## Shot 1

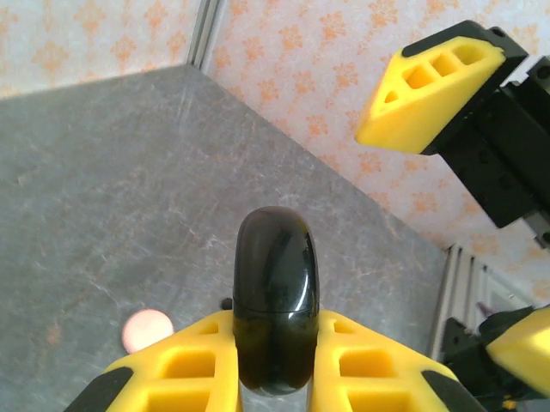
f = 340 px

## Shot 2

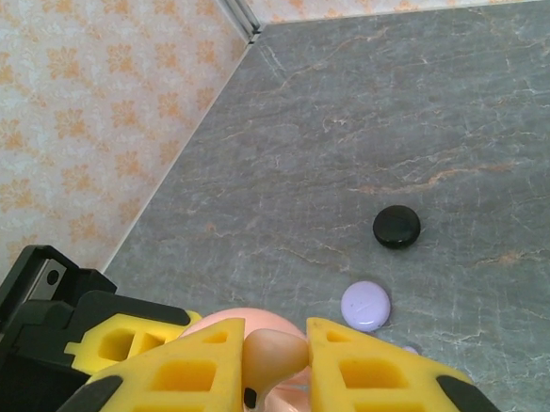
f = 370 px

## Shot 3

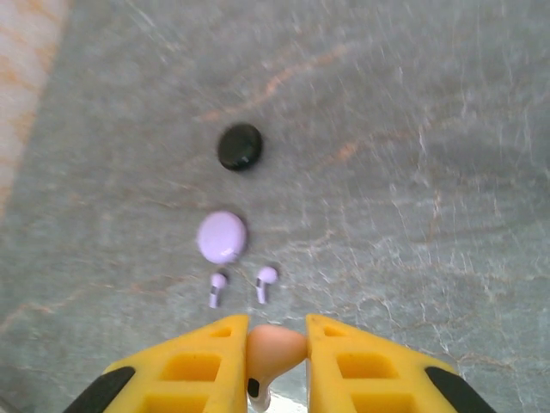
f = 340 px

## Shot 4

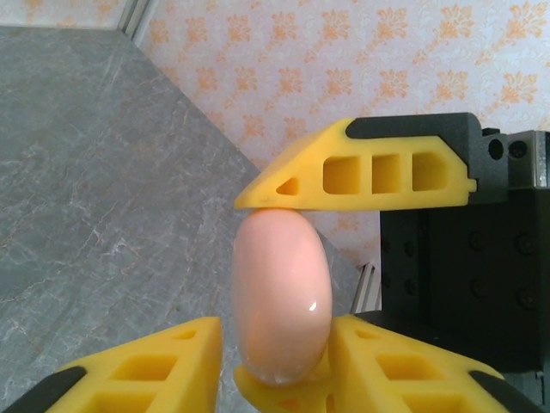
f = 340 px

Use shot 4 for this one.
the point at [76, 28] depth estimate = 60.0 cm.
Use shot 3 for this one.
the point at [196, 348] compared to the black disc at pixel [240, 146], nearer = The point at [196, 348].
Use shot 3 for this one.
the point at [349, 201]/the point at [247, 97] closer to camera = The point at [349, 201].
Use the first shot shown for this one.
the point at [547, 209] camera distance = 15.9 cm.
